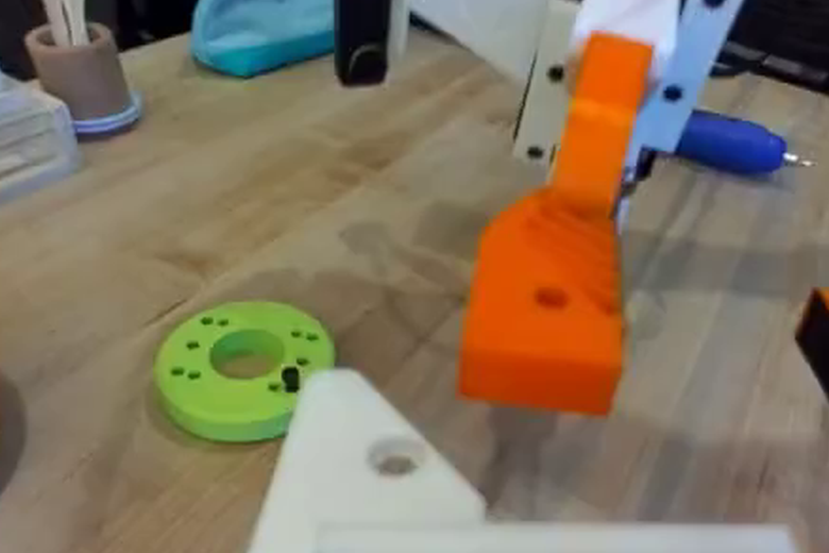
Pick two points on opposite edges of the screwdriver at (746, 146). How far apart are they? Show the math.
True size ≈ 4.6 cm
Opposite edges: (739, 175), (752, 123)
Size in pixels = √((752 − 739)² + (175 − 123)²) = 54 px
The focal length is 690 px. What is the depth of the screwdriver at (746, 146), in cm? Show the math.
Distance from the camera = focal length × true size ÷ size in pixels = 690 × 4.6 ÷ 54 = 58.8 cm
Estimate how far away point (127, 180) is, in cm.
49.8
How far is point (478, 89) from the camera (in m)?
0.714
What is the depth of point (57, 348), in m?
0.367
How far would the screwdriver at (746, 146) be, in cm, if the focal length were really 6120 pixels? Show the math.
Distance from the camera = focal length × true size ÷ size in pixels = 6120 × 4.6 ÷ 54 = 521.3 cm
